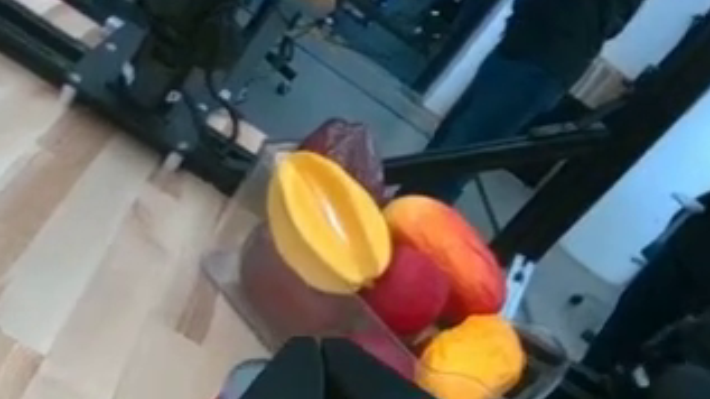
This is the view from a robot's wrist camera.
At what distance from the camera does the spot at pixel x=269, y=220 appear? Round it. 20 in
The spot at pixel x=54, y=140 nearer to the lens than the spot at pixel x=36, y=391? no
depth from camera for the spot at pixel x=202, y=388
Round it. 17 in
How far apart are the spot at pixel x=708, y=348 and the spot at pixel x=202, y=388 in real space, point to point? Round it. 22 in
Depth estimate for the spot at pixel x=79, y=23, please. Round it. 30 in
Am I right that the spot at pixel x=648, y=93 is closer to the camera than the spot at pixel x=708, y=348, or not? yes
